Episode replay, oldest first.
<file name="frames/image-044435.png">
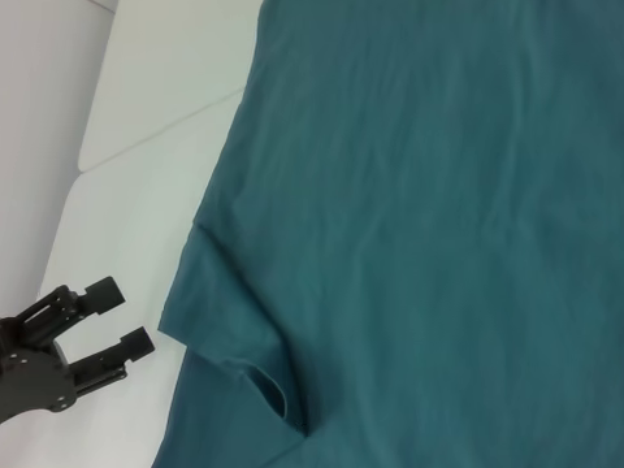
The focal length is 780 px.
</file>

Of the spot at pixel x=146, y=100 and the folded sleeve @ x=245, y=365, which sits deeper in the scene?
Between the spot at pixel x=146, y=100 and the folded sleeve @ x=245, y=365, the greater distance from the camera belongs to the spot at pixel x=146, y=100.
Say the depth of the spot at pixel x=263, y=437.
The z-distance from the camera to the spot at pixel x=263, y=437 is 0.435 m.
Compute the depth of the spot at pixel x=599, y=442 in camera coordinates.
The distance between the lens and the spot at pixel x=599, y=442 is 0.276 m.
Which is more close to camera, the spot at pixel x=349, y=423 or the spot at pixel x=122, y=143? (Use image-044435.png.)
In the comparison between the spot at pixel x=349, y=423 and the spot at pixel x=122, y=143, the closer to the camera is the spot at pixel x=349, y=423.
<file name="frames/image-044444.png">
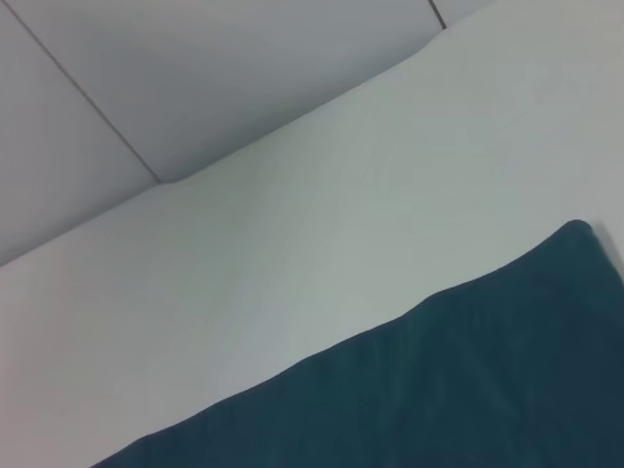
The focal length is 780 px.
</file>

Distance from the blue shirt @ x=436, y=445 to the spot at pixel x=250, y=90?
The vector from the spot at pixel x=250, y=90 to the blue shirt @ x=436, y=445 has a length of 0.540 m.
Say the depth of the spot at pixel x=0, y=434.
The distance from the camera to the spot at pixel x=0, y=434 is 0.737 m.
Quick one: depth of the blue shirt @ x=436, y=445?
The camera sees the blue shirt @ x=436, y=445 at a depth of 0.432 m.
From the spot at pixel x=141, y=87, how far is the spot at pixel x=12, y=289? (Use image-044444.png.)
A straight line from the spot at pixel x=141, y=87 to the spot at pixel x=12, y=289 would be 0.328 m long.
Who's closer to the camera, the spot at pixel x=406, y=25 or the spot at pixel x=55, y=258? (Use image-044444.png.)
Looking at the spot at pixel x=406, y=25 and the spot at pixel x=55, y=258, what sits nearer the lens is the spot at pixel x=406, y=25.
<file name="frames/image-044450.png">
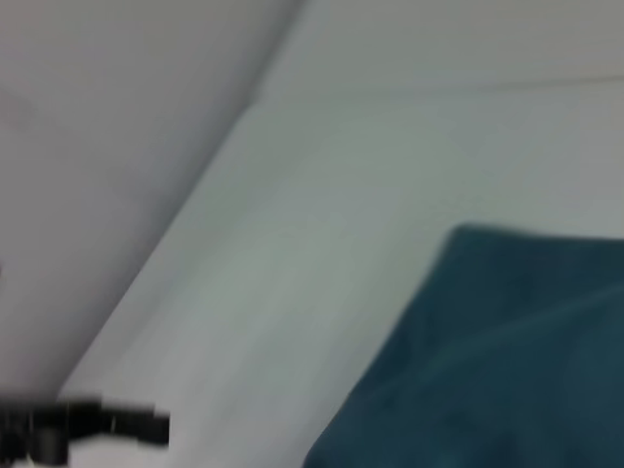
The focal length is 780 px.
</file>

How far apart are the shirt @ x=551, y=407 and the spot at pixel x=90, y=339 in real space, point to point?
Straight-line distance, the shirt @ x=551, y=407 to the spot at pixel x=90, y=339: 0.640 m.
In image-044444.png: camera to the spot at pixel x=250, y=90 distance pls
Relative to the camera, the spot at pixel x=250, y=90 sits at a depth of 0.877 m.
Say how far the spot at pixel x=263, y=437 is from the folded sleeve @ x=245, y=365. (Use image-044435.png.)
The distance of the spot at pixel x=263, y=437 from the folded sleeve @ x=245, y=365 is about 0.047 m.
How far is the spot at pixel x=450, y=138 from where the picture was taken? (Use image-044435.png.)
From where the picture was taken, the spot at pixel x=450, y=138 is about 0.394 m away.
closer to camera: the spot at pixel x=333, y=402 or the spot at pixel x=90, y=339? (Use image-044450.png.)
From the camera's viewpoint, the closer of the spot at pixel x=333, y=402 and the spot at pixel x=90, y=339 is the spot at pixel x=333, y=402.
